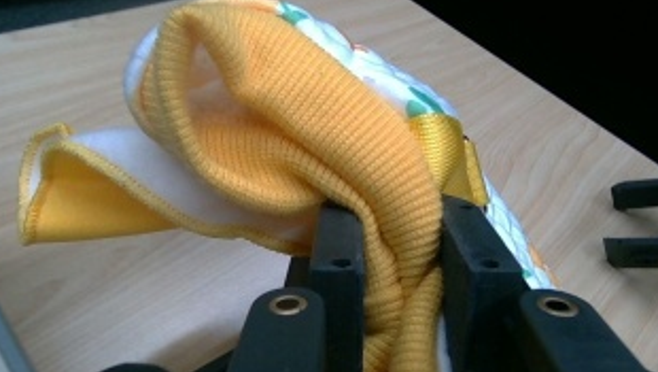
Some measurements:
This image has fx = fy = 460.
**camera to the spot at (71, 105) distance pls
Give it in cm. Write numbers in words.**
thirty-four centimetres

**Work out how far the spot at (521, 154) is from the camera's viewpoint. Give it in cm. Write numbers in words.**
forty centimetres

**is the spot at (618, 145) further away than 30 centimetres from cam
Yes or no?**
yes

